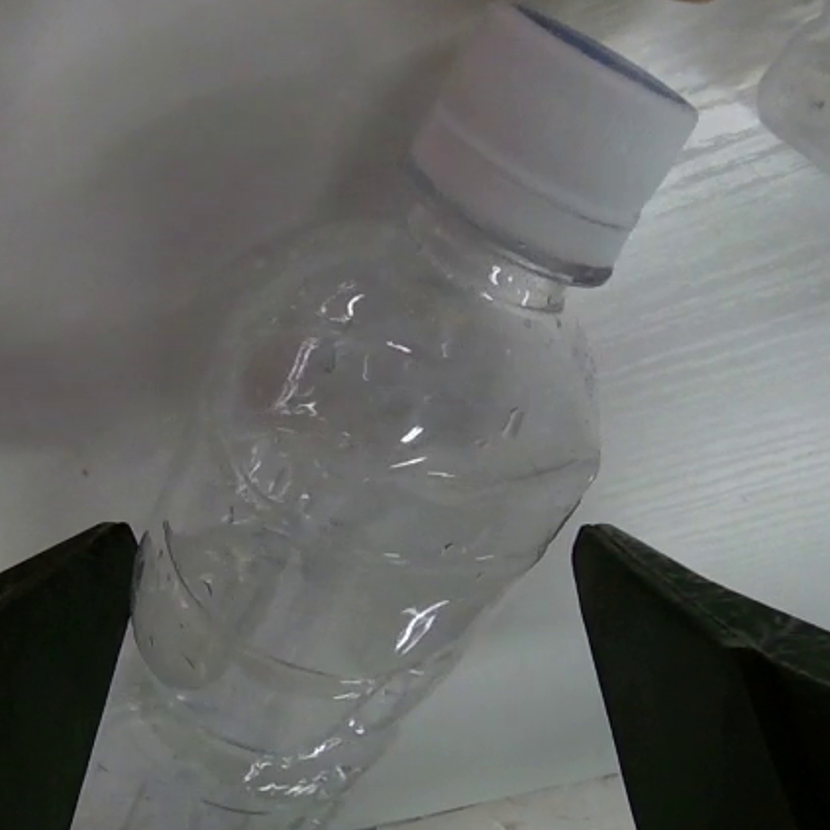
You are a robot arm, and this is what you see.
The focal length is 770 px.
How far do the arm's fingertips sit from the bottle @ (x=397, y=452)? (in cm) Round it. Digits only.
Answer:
2
